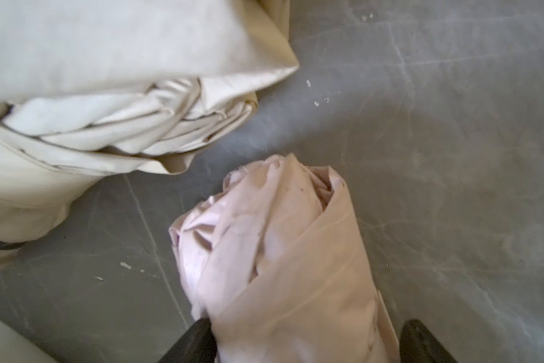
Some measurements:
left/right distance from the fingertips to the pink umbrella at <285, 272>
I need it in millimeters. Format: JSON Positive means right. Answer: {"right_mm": -5}
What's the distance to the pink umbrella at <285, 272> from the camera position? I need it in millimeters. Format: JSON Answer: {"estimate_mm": 78}
